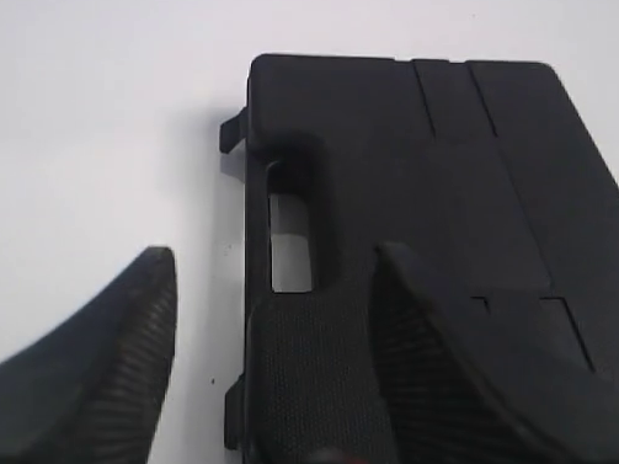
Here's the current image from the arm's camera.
gap fingertips the case at (455, 191) - 244 millimetres
